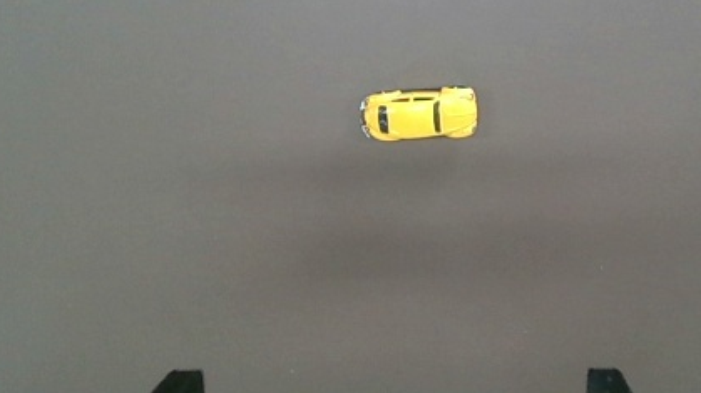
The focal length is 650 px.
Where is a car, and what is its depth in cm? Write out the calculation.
Pixel: (417, 114)
Endpoints: (362, 116), (477, 111)
Span in pixels = √((477 - 362)² + (116 - 111)²) = 115 px
Real span ≈ 10.8 cm
Distance = focal length × real span / span in pixels = 650 × 10.8 / 115 = 61.0 cm
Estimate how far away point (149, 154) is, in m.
0.640
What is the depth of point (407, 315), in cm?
67.5
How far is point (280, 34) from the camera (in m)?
0.614
